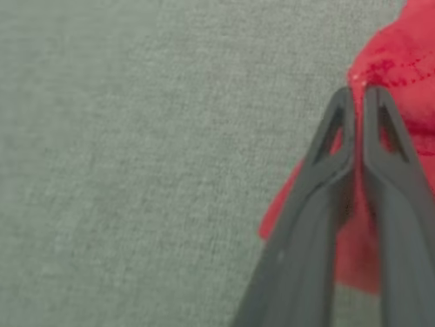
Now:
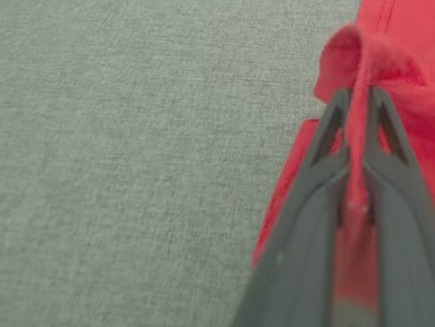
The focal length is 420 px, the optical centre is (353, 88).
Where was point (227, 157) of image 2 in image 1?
[271, 159]
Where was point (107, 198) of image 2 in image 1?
[151, 202]
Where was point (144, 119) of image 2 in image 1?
[187, 117]
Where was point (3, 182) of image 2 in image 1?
[53, 184]
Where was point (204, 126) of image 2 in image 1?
[248, 125]
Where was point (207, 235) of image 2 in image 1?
[250, 244]
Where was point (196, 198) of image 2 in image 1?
[239, 203]
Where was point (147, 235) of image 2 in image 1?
[190, 243]
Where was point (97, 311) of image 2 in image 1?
[142, 321]
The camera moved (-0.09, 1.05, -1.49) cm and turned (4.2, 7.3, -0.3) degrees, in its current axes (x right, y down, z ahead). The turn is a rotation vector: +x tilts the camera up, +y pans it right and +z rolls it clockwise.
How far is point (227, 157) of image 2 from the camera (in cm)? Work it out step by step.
Same point in image 1: (271, 159)
Lens distortion: small
Corrected for the turn = (271, 159) rotated by (-4.2, -7.3, 0.3) degrees = (211, 194)
Parallax in y = 194 − 157 = 37 px
Pixels from centre = 194 − 88 = 106 px
Depth = (focal length × move down − pixels from centre × move ahead) / parallax = (420 × 1.05 − 106 × (-1.49)) / 37 = (441 − (-157.94)) / 37 = 598.94 / 37 = 16.2 cm
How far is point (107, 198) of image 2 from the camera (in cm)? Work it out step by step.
Same point in image 1: (151, 202)
Lens distortion: too large to triangulate
Estimated depth ≈ 14.6 cm
